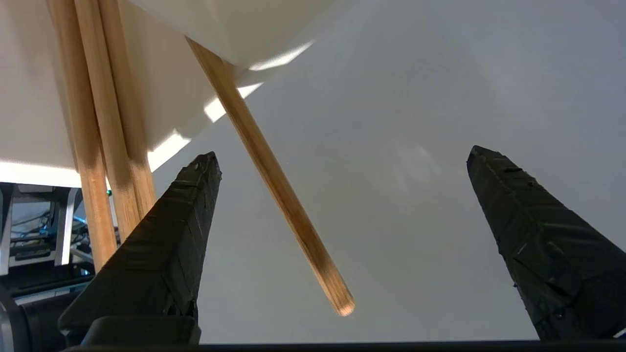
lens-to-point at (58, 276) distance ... 25.8 inches.
